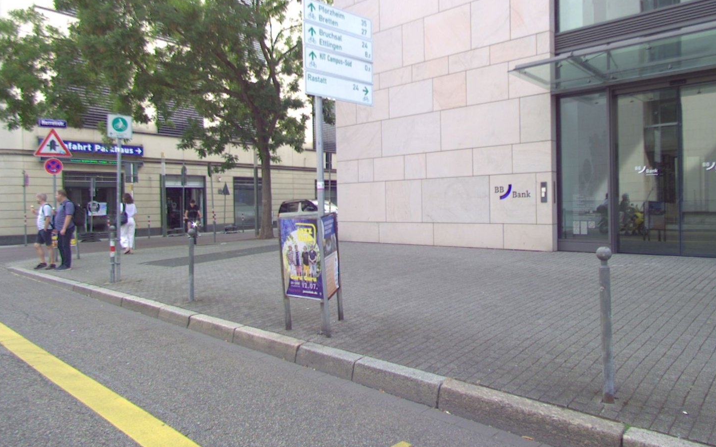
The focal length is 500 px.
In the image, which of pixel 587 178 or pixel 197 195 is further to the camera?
pixel 197 195

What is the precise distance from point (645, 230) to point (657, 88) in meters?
8.29

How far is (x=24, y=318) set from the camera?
7298 mm

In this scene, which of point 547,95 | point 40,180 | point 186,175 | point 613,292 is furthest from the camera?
point 186,175

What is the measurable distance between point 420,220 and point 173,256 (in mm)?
6604

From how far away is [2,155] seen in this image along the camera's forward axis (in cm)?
2365

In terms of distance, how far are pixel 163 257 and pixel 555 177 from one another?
9857 mm

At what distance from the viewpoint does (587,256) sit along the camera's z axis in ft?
31.6

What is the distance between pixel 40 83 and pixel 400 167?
1276cm

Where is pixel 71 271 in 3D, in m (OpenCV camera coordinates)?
(-6.43, 1.03, 11.68)

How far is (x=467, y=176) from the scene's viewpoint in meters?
11.9

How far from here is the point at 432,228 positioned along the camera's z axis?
1275cm

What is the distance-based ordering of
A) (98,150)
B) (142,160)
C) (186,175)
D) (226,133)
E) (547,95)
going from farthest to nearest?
(186,175)
(142,160)
(98,150)
(226,133)
(547,95)

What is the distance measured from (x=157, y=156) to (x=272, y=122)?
1206 centimetres

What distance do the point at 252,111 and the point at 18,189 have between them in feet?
42.1

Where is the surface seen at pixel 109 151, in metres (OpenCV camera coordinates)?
(-10.68, -3.01, 22.04)

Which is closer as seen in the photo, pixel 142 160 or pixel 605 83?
pixel 605 83

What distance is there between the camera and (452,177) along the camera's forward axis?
12.3 meters

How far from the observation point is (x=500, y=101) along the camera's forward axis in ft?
36.9

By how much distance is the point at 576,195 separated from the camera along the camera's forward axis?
10.4 m

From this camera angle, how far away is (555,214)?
34.6 ft

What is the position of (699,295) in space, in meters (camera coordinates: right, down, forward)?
(4.20, 0.86, 5.96)

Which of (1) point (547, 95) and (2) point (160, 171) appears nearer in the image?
(1) point (547, 95)
